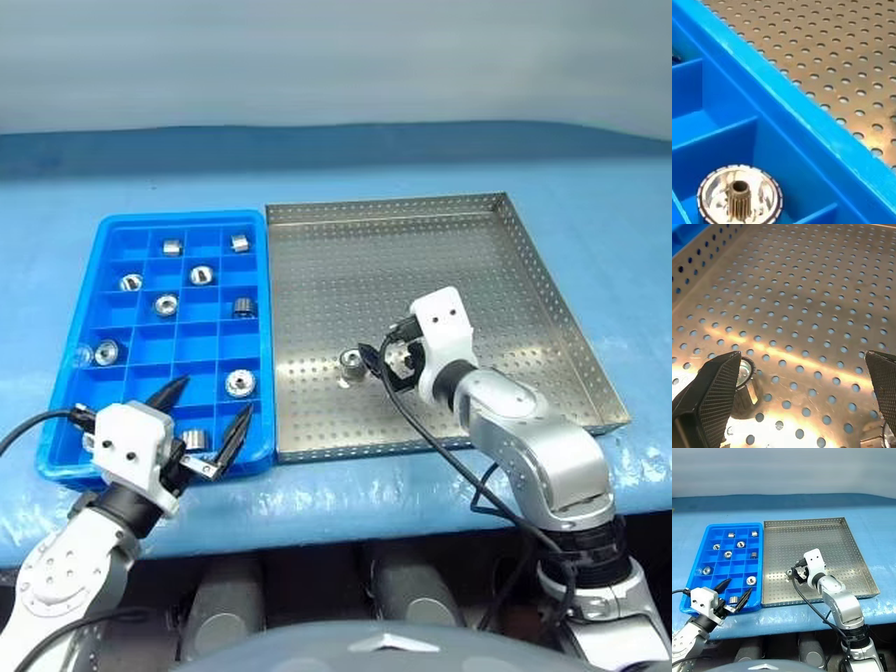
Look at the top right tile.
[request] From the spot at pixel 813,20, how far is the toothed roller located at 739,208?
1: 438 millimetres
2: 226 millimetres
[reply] 2
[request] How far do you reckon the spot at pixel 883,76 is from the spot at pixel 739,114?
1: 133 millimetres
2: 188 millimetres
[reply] 1
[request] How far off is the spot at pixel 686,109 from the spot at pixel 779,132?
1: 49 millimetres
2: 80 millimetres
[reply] 2
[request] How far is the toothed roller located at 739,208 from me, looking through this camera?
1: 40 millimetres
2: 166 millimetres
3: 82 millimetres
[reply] 2
